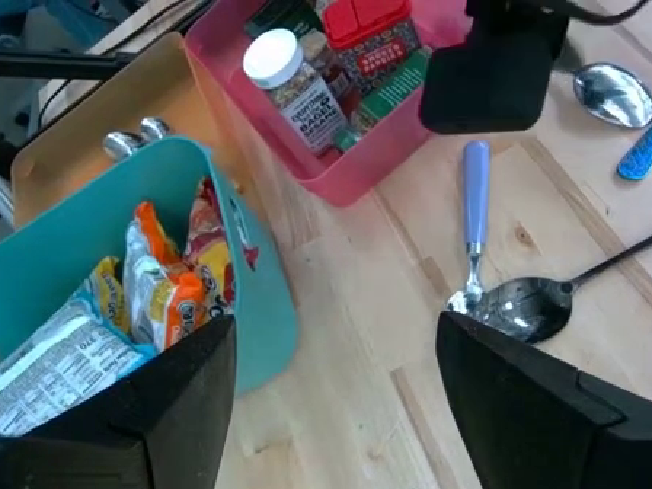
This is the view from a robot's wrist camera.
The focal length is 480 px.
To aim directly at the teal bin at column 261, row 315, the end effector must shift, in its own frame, down.
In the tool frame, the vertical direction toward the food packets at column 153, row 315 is down.
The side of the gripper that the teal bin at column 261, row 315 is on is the left.
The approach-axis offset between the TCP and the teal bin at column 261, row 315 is 7.7 inches.
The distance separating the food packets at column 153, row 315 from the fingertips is 10.4 inches.
